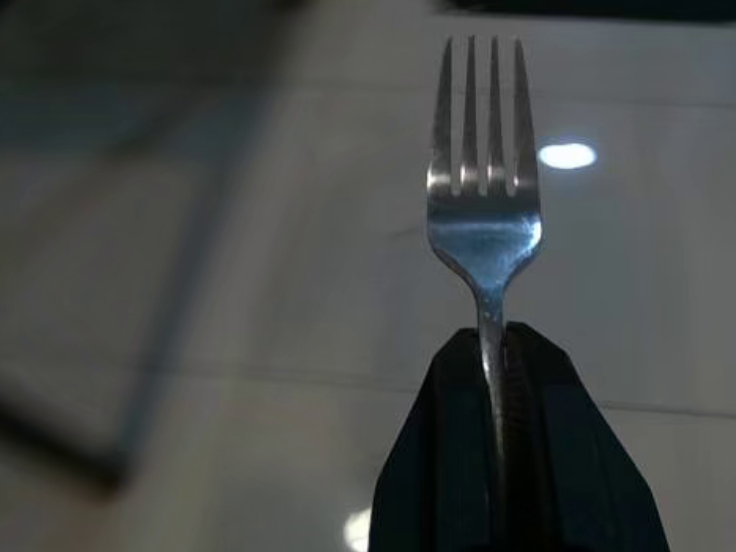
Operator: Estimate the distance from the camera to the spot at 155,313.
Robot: 95.4 cm
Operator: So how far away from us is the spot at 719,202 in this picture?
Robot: 88.4 cm
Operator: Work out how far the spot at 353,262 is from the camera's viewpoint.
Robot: 93.6 cm
